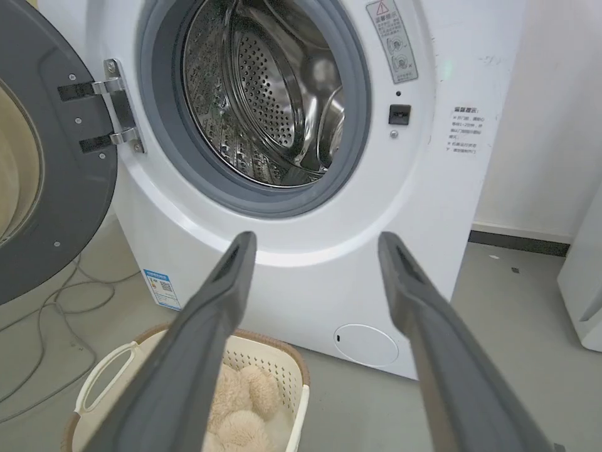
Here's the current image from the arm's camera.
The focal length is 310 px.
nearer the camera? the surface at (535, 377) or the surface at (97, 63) the surface at (97, 63)
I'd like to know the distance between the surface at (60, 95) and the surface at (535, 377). approximately 90.6 centimetres
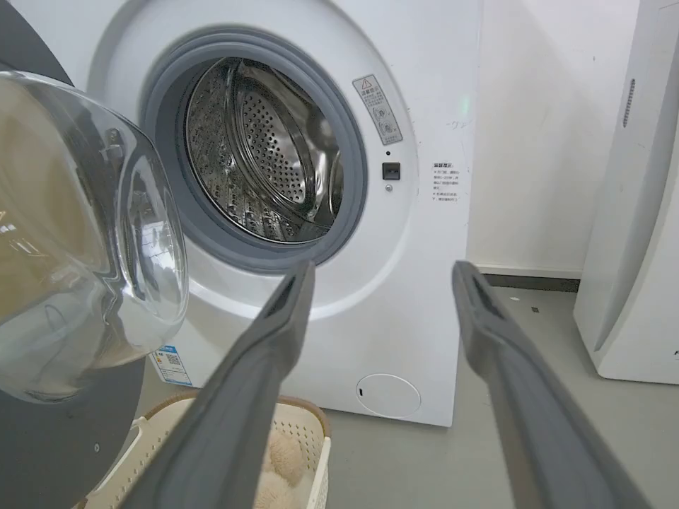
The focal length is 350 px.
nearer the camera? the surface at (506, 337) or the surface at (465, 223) the surface at (506, 337)
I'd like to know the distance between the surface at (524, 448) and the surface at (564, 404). approximately 1.2 centimetres
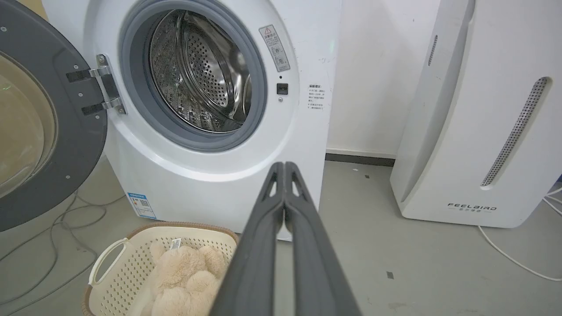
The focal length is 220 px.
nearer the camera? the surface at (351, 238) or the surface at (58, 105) the surface at (58, 105)
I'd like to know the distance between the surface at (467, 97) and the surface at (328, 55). approximately 38.1 centimetres
